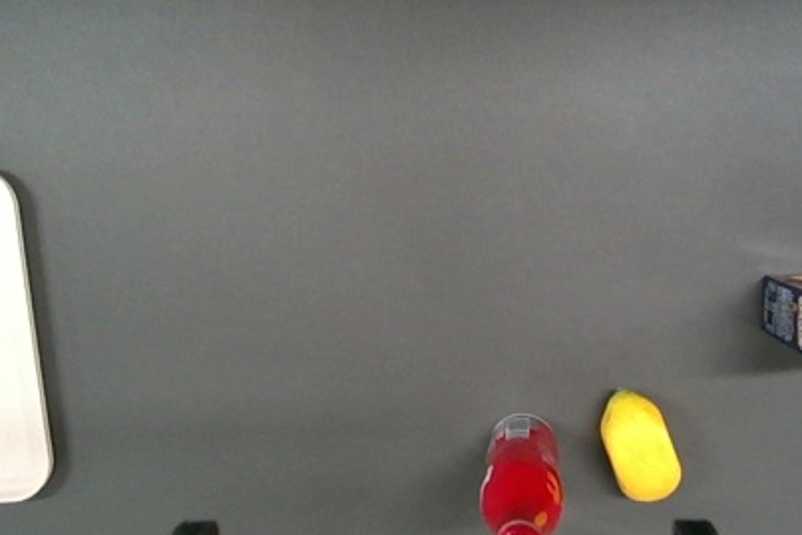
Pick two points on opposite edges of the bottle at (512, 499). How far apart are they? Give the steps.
Actual size ≈ 5.2 cm
Edges: (480, 499), (562, 499)
Size in pixels = 562 - 480 = 82 px
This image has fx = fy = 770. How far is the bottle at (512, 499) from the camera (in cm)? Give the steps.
Distance from the camera = focal length × actual size / size in pixels = 770 × 5.2 / 82 = 48.8 cm
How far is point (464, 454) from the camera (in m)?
0.594
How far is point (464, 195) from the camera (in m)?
0.576
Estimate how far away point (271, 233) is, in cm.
58.2
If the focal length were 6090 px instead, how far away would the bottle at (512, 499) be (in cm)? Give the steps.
Distance from the camera = focal length × actual size / size in pixels = 6090 × 5.2 / 82 = 386.2 cm
